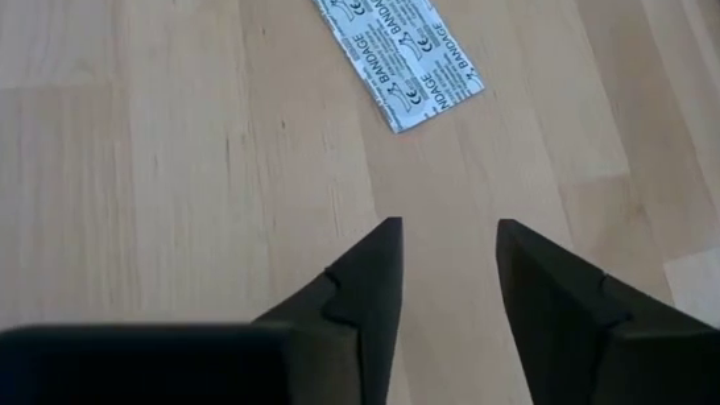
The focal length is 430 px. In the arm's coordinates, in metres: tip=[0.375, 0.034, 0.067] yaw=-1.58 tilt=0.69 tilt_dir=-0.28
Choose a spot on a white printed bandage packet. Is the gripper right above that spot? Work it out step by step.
White printed bandage packet: at (412, 63)
Spot straight below the gripper: (398, 263)
Gap right in the image ≈ 0.004 m
Gap up in the image ≈ 0.098 m
Image right, in the arm's axes = (cos(yaw), sin(yaw)) = (cos(-1.58), sin(-1.58)) = (-0.009, -1.000)
Image up, in the arm's axes = (-sin(yaw), cos(yaw)) = (1.000, -0.009)
Move = gap right × image right + gap up × image up = 0.004 × (-0.009, -1.000) + 0.098 × (1.000, -0.009) = (0.098, -0.005) m
Target = tip + move = (0.375, 0.034) + (0.098, -0.005) = (0.473, 0.029) m
Distance to move = √(0.098² + (-0.005)²) = 0.098 m
Lined up (within 0.02 m)? 0.098 ≥ 0.02, so no
